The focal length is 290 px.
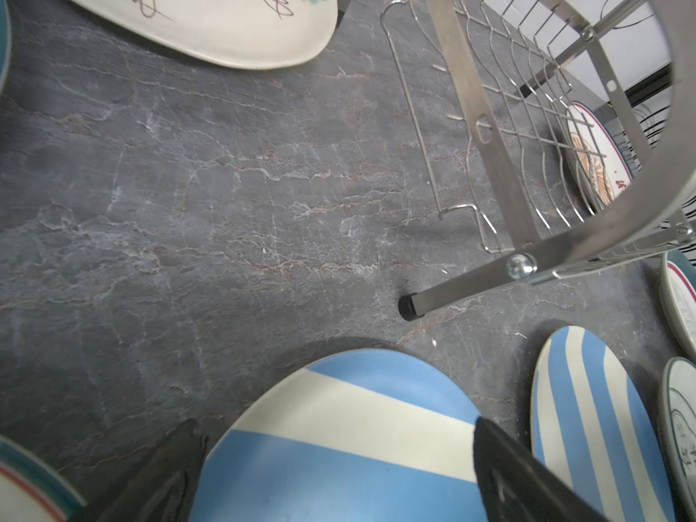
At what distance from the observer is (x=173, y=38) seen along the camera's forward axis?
144 mm

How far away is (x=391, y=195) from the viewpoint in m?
0.218

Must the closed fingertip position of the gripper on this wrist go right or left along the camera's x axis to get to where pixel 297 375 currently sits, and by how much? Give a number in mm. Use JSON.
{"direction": "left", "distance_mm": 20}

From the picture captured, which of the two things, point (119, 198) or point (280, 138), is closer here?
point (119, 198)

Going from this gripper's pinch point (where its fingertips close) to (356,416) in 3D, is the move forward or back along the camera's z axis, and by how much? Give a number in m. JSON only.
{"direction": "forward", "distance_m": 0.058}

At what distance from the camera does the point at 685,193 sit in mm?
87

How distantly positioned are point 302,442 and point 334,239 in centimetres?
10.3

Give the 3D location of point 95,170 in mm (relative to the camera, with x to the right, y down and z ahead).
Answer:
(-112, -37, 126)

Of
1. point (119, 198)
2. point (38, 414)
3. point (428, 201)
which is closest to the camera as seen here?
point (38, 414)

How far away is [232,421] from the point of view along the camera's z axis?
126 mm

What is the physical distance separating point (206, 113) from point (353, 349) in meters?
0.149

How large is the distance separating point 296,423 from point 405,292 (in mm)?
103

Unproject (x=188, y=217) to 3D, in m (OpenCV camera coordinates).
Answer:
(-0.078, -0.020, 0.140)

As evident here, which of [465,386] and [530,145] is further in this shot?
[530,145]

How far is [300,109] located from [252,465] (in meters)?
0.191

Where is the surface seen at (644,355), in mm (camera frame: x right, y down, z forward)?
(358, 107, 363)

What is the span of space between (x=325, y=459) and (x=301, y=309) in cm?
6.8

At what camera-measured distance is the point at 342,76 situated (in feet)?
0.752

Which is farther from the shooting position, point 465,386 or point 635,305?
point 635,305

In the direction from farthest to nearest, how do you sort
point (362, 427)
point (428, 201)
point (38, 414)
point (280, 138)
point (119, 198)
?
point (428, 201)
point (280, 138)
point (362, 427)
point (119, 198)
point (38, 414)

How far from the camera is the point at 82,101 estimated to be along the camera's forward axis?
0.431 feet

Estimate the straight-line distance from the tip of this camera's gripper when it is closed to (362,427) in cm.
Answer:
6.6

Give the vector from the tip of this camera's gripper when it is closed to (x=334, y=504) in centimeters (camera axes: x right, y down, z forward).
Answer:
(-0.3, 5.4, 4.2)

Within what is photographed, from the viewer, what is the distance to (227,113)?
0.550 ft

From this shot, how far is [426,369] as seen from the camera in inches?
6.90

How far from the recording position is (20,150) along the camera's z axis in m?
0.115

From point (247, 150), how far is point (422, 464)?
0.194 metres
